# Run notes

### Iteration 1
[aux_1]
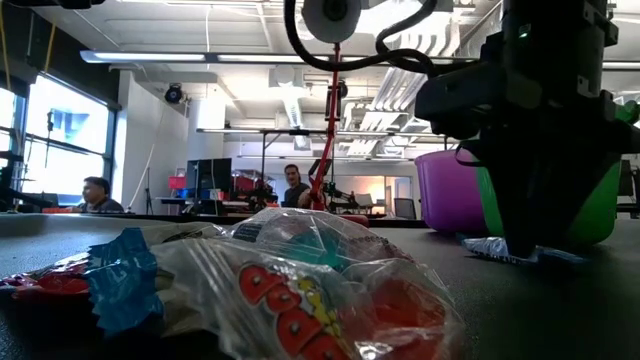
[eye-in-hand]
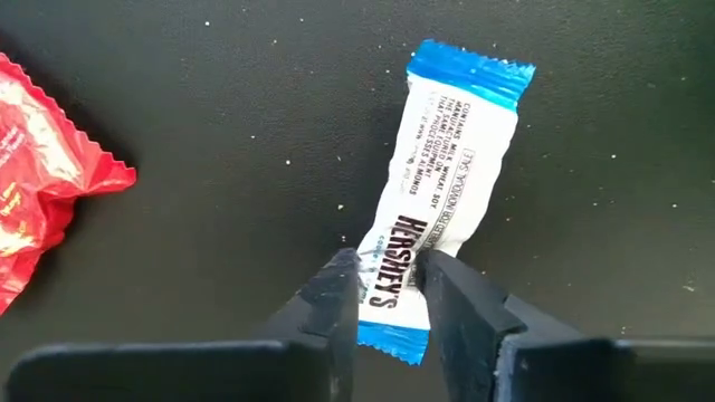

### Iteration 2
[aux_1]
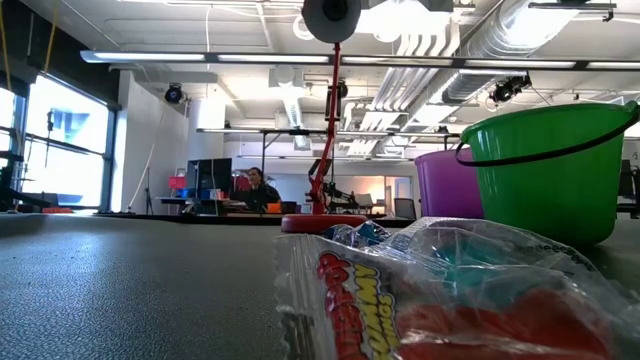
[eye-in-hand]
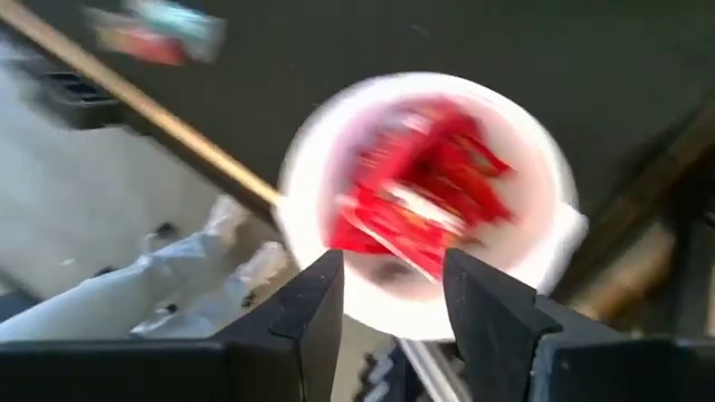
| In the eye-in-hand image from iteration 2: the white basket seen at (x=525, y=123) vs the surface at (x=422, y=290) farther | the surface at (x=422, y=290) |
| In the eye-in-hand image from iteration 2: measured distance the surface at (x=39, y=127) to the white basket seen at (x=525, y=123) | 69.8 inches |
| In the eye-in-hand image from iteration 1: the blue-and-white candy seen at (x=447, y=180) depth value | 3.5 inches |
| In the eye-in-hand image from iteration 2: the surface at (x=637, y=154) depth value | 10.6 inches |
